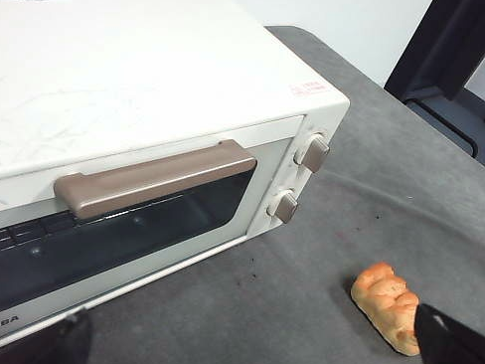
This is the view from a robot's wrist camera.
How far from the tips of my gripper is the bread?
405 millimetres
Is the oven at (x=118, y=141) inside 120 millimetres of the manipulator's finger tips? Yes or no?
No
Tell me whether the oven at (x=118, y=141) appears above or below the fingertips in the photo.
Above
